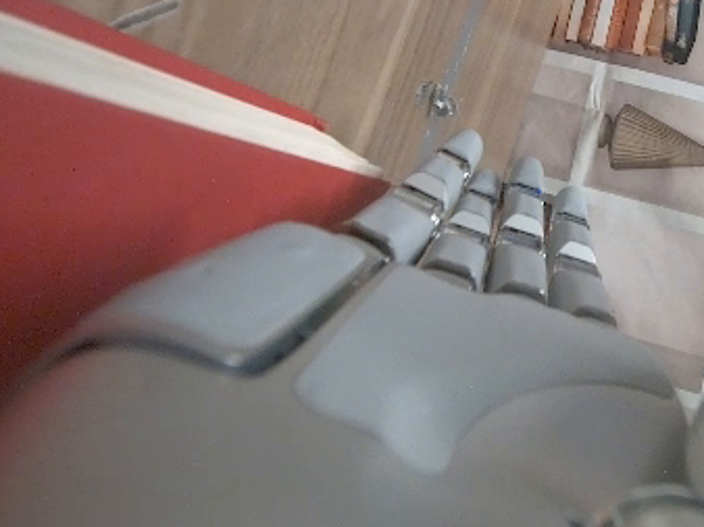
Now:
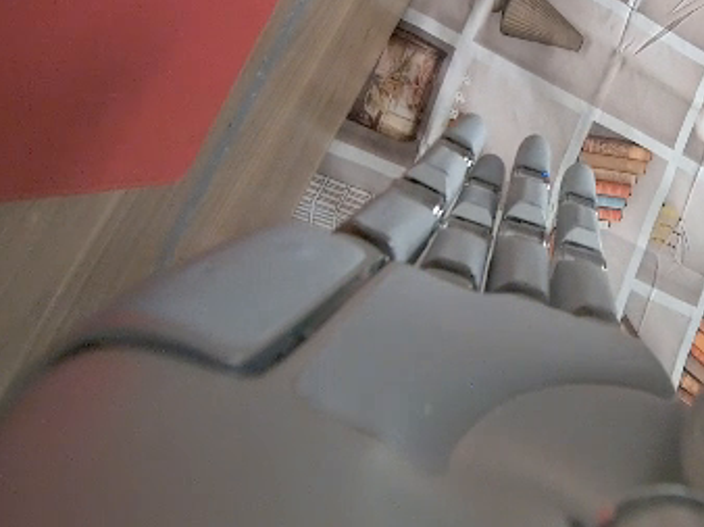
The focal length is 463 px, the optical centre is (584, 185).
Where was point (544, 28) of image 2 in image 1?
[659, 149]
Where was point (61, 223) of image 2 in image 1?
out of view
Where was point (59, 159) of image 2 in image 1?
out of view
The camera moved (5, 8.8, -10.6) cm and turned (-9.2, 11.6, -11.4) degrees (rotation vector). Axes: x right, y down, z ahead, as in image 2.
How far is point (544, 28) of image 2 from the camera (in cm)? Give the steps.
In image 1: (659, 149)
Lens distortion: small, but non-square pixels can throw off triangulation
Depth ≈ 67.3 cm
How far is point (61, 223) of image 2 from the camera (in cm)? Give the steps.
In image 1: out of view, so can't triangulate
Depth ≈ 24.8 cm
